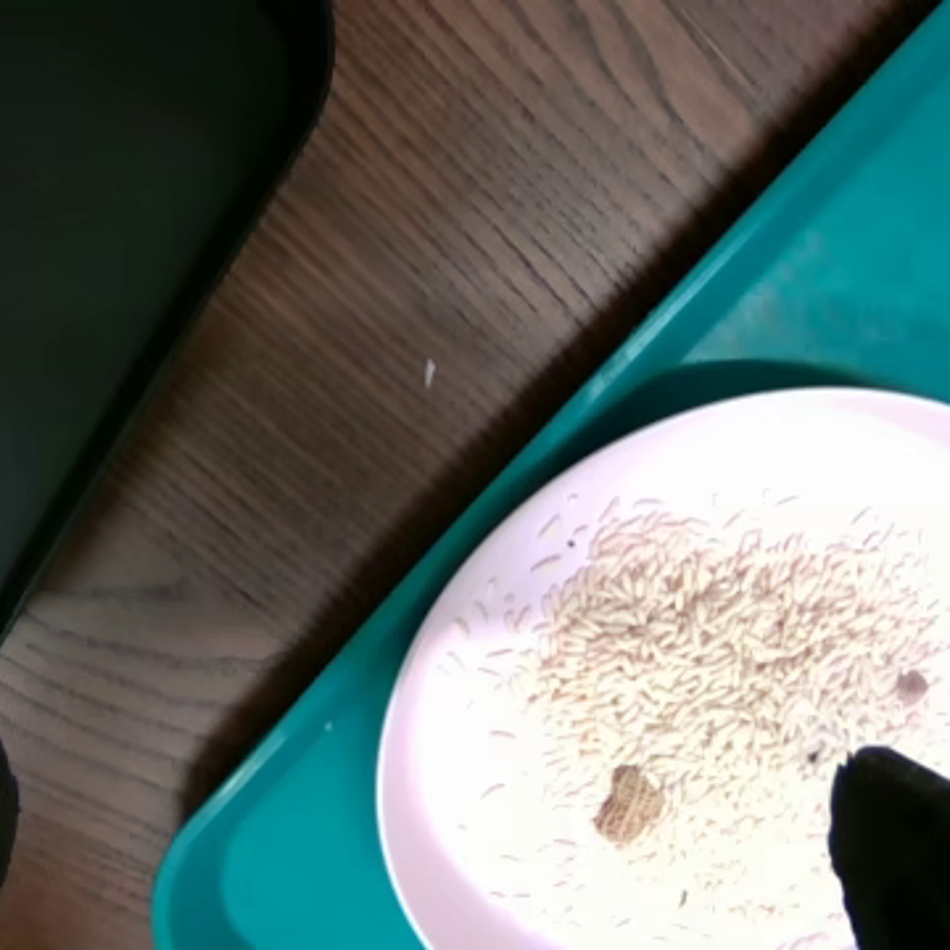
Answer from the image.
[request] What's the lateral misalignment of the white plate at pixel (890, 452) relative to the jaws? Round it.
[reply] right: 11 centimeters
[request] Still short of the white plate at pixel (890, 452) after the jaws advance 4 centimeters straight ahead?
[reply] yep
